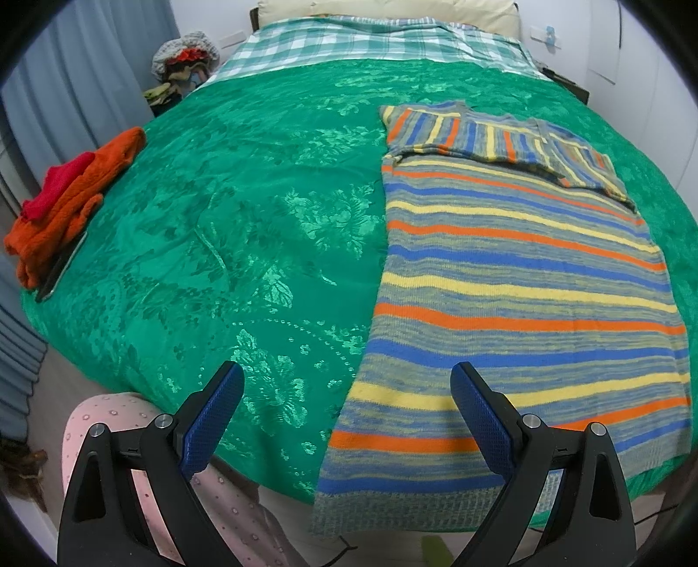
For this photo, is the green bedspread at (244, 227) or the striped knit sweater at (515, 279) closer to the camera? the striped knit sweater
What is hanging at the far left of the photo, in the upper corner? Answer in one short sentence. It is a grey-blue curtain.
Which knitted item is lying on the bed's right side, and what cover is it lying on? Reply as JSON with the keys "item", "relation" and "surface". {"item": "striped knitted item", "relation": "on", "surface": "green bedspread"}
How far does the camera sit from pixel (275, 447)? approx. 5.2 inches
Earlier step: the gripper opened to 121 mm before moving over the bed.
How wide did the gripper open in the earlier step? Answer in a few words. 121 mm
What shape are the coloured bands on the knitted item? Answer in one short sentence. They are long, narrow stripes.
